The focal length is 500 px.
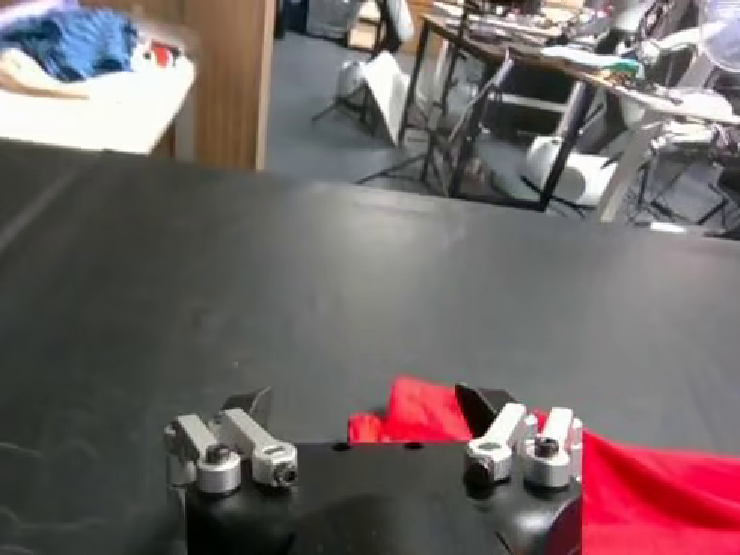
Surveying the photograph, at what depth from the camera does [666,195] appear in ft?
10.812

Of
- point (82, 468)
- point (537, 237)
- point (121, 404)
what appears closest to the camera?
point (82, 468)

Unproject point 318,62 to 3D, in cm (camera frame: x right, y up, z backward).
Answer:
(-48.8, 202.9, -466.2)

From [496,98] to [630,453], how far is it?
3.866 m

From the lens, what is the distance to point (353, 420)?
0.284 meters

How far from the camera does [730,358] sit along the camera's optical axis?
0.437 m

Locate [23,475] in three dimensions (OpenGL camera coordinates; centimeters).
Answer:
(-16.0, -9.2, -22.0)

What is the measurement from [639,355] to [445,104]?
75.87 inches

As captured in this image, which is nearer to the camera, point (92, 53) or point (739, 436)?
point (739, 436)

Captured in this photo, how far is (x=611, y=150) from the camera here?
112.79 inches

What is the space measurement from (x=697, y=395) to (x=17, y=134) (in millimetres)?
681

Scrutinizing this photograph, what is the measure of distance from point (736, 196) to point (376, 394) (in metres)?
2.132

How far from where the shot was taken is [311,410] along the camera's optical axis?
0.948 ft

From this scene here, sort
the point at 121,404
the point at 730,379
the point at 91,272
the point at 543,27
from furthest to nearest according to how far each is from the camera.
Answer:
the point at 543,27 → the point at 730,379 → the point at 91,272 → the point at 121,404

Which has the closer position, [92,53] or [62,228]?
[62,228]

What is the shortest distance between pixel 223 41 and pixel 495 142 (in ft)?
9.682

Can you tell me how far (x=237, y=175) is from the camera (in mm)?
525

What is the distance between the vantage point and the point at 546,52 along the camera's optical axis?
73.03 inches

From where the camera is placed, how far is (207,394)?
28.2 cm

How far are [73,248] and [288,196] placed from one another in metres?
0.211

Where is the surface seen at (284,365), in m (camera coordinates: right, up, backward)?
(-0.055, -0.056, -0.314)

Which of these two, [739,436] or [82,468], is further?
[739,436]

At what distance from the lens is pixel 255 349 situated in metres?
0.320
